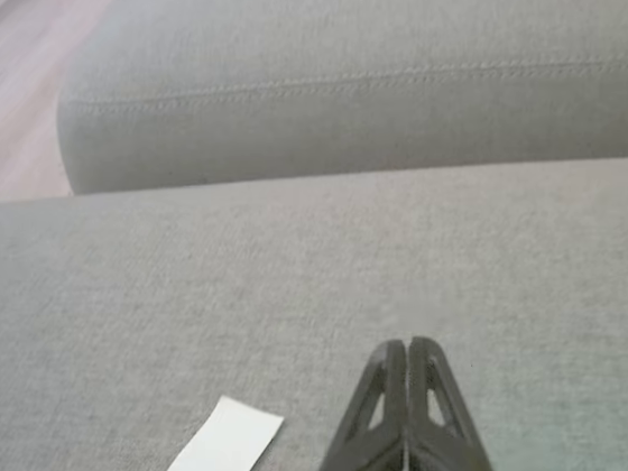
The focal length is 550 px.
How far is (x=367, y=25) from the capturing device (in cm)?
42.7

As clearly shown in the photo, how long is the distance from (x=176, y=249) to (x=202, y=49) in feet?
0.84

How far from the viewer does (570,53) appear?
37.3cm

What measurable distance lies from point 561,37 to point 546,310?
0.882 ft

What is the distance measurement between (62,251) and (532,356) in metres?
0.22

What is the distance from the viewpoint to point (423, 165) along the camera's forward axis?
415 mm

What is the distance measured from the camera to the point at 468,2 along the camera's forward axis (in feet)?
1.35

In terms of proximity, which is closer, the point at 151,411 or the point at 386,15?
the point at 151,411

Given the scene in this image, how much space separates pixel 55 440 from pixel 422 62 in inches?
12.87

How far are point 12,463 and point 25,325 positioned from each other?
0.07 metres

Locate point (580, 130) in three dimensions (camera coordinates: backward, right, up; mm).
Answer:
(-379, 188, 75)

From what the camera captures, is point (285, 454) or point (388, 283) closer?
point (285, 454)

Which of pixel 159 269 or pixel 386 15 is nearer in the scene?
pixel 159 269

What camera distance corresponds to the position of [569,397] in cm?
15.5

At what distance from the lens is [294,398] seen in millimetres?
179

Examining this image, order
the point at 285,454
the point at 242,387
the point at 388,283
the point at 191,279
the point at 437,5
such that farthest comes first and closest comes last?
the point at 437,5 > the point at 191,279 > the point at 388,283 > the point at 242,387 > the point at 285,454

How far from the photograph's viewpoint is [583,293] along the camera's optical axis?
0.18 metres

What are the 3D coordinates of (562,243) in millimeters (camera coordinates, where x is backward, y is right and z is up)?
(-207, 97, -2)

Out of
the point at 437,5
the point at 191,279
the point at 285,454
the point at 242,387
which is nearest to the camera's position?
the point at 285,454

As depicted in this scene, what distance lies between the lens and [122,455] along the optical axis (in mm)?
178

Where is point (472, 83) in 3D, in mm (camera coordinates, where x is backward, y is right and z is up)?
(-390, 111, 106)

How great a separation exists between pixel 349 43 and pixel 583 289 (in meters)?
0.29

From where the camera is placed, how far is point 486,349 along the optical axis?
17.5 centimetres
